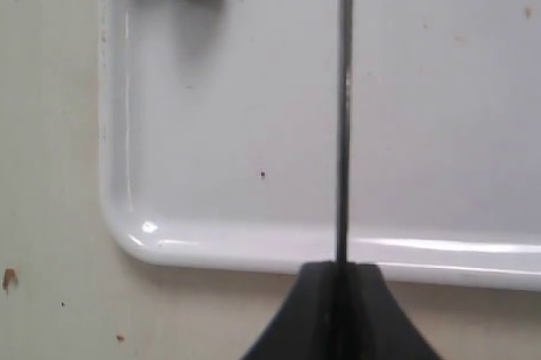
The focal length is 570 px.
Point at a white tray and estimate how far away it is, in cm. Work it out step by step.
Pixel: (217, 97)
Edge pixels: (100, 85), (335, 85)
Apparent size = 335 - 100 = 235 px
Real size ≈ 11.0 cm
Distance from the camera = focal length * real size / apparent size = 570 * 11.0 / 235 = 26.7 cm
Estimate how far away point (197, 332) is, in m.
0.260
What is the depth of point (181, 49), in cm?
26.0
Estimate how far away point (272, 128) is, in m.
0.249
